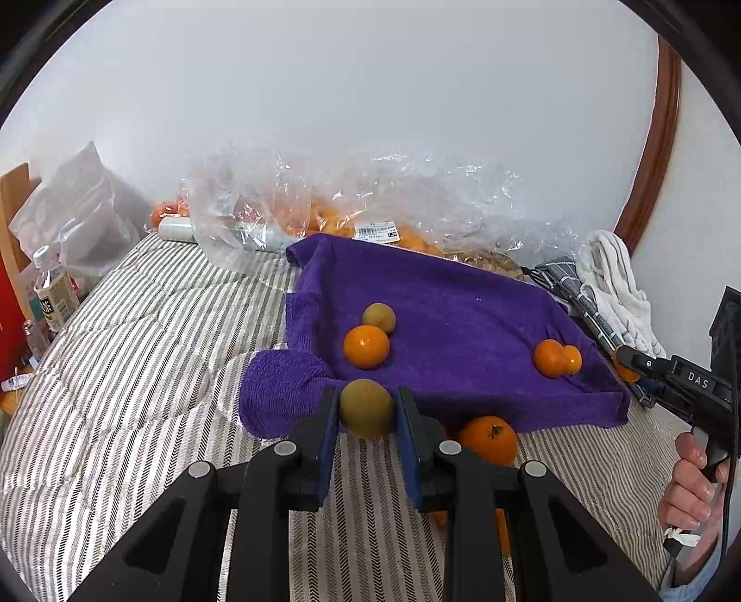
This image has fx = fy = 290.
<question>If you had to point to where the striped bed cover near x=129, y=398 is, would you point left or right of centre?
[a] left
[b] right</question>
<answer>a</answer>
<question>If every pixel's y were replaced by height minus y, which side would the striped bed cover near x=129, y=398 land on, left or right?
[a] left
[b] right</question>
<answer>a</answer>
